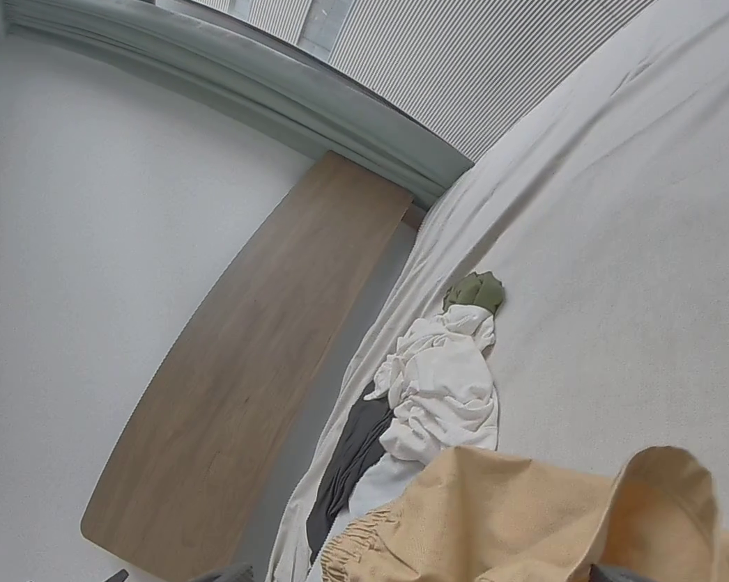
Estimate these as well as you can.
**Question:** Tell me which of the spot at (288, 365) and the spot at (685, 348) sits nearer to the lens.
**Answer:** the spot at (685, 348)

**Question:** I'd like the distance from the camera to the spot at (571, 211). No need to be exact. Say it as you would aloud.
**Answer:** forty-one centimetres

**Question:** Would you say the spot at (643, 285) is behind the spot at (109, 273), depth-wise, from the camera's view? Write 1 for yes and 0 for no.
**Answer:** 0

**Question:** Looking at this photo, what's the depth of the spot at (201, 413)? No need to be exact. Say it as you would aloud.
**Answer:** eighty-eight centimetres

**Question:** What distance is there between the spot at (643, 285) and the spot at (109, 273)? No need to be exact. Say it as you would aloud.
**Answer:** one hundred twenty-nine centimetres

**Question:** Give an estimate of the distance between the spot at (685, 348) and the spot at (288, 365). No need to be exact. Say it as you would aloud.
**Answer:** ninety-six centimetres

**Question:** How far off is the spot at (491, 83) from whoever took this picture? No need to be exact. Say it as you would aloud.
**Answer:** one hundred fifteen centimetres

